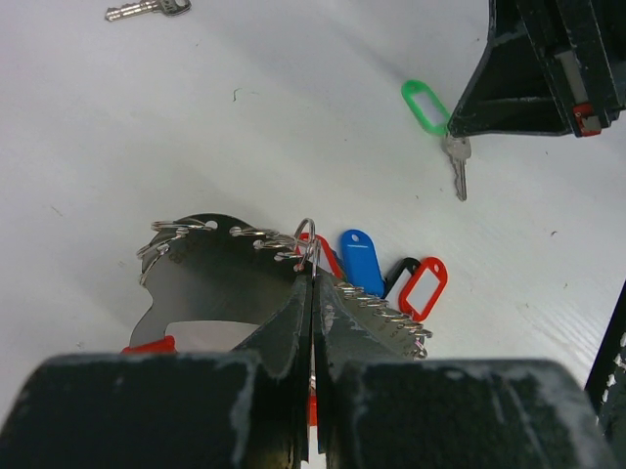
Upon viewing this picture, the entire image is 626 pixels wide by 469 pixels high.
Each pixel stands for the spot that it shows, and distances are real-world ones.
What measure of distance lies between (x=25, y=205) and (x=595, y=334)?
0.369 metres

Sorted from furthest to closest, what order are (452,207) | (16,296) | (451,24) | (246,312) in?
1. (451,24)
2. (452,207)
3. (16,296)
4. (246,312)

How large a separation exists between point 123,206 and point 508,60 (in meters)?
0.218

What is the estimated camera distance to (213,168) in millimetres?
226

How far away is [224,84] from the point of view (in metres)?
0.241

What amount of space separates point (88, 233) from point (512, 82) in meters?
0.240

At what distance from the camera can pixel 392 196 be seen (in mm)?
253

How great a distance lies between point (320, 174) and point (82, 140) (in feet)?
0.450

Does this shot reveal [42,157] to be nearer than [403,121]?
Yes

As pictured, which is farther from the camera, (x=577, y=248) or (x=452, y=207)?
(x=577, y=248)

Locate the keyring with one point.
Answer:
(367, 294)

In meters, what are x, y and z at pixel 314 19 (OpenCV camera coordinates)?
(-0.003, -0.155, 0.272)

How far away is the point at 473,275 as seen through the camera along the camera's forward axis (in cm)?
25.6

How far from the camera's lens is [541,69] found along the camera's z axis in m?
0.191

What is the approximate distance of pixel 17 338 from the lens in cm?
18.0

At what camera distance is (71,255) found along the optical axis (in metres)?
0.195

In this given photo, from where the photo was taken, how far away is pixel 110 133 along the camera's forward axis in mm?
215

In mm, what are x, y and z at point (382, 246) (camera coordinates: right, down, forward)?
(40, 8, 243)
